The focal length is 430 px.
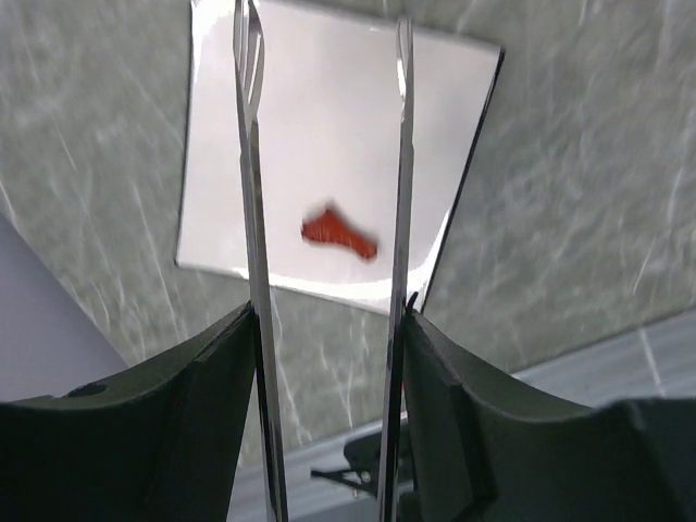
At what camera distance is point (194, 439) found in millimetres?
87

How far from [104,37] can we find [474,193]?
1.014 feet

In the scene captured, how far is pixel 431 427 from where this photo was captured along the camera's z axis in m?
0.095

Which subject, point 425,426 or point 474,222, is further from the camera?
point 474,222

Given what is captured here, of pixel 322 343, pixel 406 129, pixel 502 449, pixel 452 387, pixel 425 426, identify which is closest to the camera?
pixel 502 449

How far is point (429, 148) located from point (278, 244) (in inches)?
5.59

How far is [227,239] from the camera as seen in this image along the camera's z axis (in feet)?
1.165

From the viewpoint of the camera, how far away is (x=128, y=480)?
0.208 ft

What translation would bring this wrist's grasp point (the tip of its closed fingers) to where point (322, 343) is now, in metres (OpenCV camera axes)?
(-0.017, 0.058, 0.259)

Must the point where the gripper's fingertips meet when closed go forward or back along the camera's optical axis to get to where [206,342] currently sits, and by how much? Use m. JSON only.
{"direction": "back", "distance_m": 0.045}

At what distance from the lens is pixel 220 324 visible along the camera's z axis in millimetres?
120

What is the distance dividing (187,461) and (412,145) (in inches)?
10.82

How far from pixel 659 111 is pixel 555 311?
0.563 ft

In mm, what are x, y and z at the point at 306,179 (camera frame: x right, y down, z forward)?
(-32, -66, 337)

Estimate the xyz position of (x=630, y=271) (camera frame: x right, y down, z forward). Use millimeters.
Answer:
(236, 6, 351)

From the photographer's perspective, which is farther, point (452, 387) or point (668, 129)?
point (668, 129)

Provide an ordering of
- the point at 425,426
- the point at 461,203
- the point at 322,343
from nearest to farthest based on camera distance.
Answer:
the point at 425,426, the point at 461,203, the point at 322,343

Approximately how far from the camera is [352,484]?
46.0 centimetres

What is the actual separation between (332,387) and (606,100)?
1.112 feet

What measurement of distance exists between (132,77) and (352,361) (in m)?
0.308

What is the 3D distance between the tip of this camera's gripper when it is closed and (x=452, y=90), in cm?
21.6

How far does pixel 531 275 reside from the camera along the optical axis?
361 mm

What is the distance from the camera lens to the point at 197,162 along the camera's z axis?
0.335 metres

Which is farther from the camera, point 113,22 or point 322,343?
point 322,343

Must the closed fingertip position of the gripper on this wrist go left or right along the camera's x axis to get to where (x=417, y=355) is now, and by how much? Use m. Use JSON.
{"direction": "right", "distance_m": 0.025}

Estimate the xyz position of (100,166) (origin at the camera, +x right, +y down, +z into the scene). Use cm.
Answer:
(-21.0, -8.3, 36.1)

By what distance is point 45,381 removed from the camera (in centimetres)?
39.3
